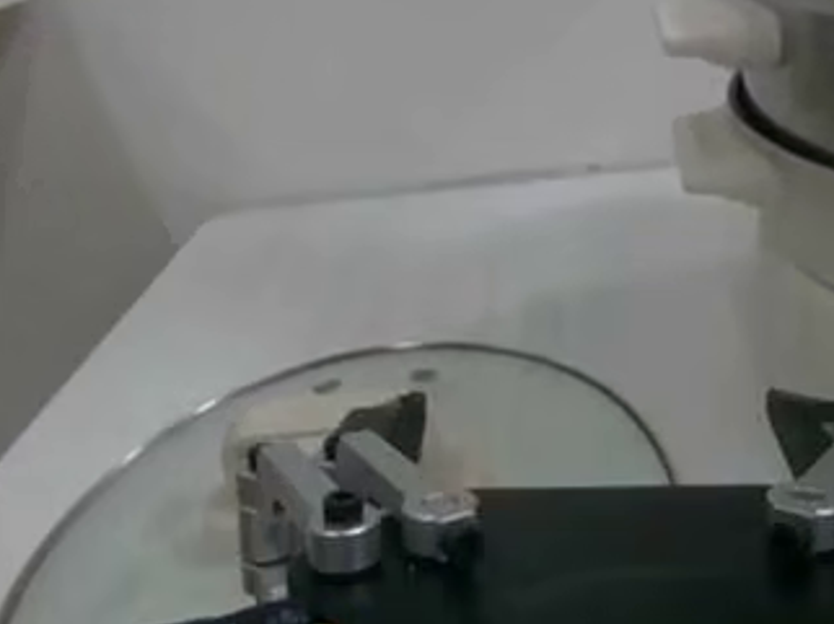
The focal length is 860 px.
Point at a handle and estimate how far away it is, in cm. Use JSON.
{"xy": [716, 24], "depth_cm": 33.9}
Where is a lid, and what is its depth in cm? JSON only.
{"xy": [135, 565], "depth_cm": 36.9}
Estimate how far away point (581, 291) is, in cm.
54.5
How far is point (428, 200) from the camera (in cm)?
70.5
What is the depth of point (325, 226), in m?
0.681
